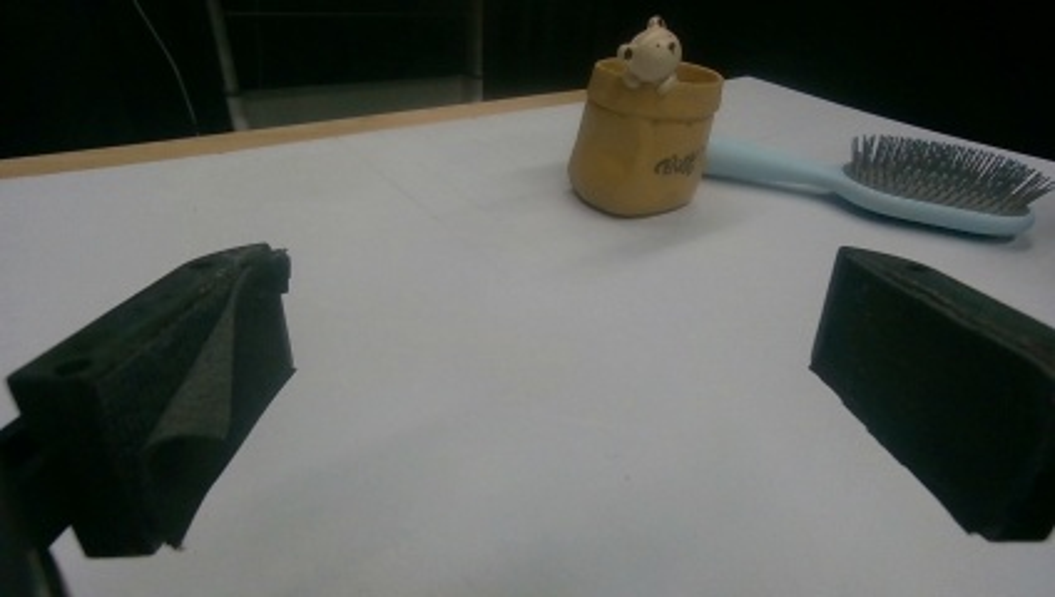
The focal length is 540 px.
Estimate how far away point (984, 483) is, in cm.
6.9
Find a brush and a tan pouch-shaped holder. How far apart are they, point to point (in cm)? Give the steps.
Brush: at (936, 182), depth: about 35.1 cm
Tan pouch-shaped holder: at (635, 167), depth: about 30.5 cm
Offset in the image plane: about 20.7 cm
Depth offset = 35.1 - 30.5 = 4.6 cm
Distance = sqrt(offset in the image plane^2 + depth offset^2) = sqrt(20.7^2 + 4.6^2) = 21.2 cm
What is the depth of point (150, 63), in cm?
131.8
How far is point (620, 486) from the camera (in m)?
0.17
